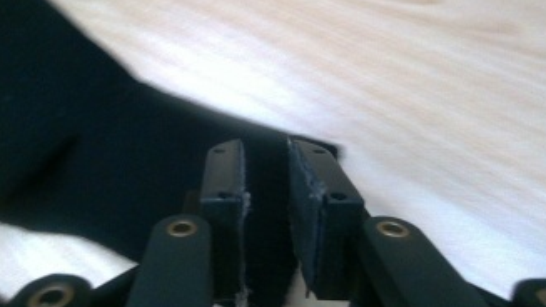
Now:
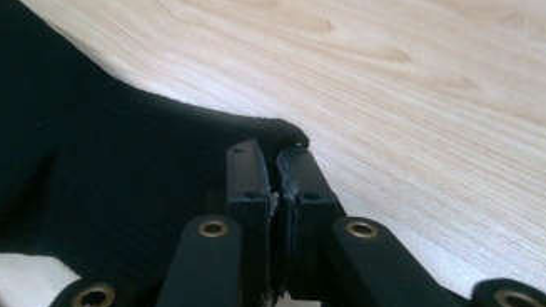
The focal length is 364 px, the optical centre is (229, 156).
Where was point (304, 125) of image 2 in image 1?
[311, 76]
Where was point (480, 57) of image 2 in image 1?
out of view
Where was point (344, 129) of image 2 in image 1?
[358, 81]
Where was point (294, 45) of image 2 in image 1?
out of view
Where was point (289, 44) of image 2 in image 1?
out of view
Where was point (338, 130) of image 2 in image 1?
[350, 82]
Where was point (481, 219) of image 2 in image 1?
[519, 183]
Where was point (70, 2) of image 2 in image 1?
out of view
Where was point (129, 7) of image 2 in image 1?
out of view
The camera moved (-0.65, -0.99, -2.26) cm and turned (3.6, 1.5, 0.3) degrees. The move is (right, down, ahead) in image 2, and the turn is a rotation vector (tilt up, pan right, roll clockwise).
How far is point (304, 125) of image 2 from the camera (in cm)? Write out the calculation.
Same point in image 1: (311, 76)
Lens distortion: small
Without the rotation = (311, 76) rotated by (-3.6, -1.5, -0.3) degrees = (300, 100)
Shift in y = 100 - 125 = -25 px
Pixels from centre = 100 - 156 = -56 px
Depth = (focal length * move down - pixels from centre * move ahead) / shift = (364 * (-0.99) - (-56) * (-2.26)) / (-25) = (-360.36 - 126.56) / (-25) = -486.92 / (-25) = 19.5 cm
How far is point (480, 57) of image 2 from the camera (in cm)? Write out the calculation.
Same point in image 1: out of view, so can't triangulate
Depth by eye: about 20.6 cm
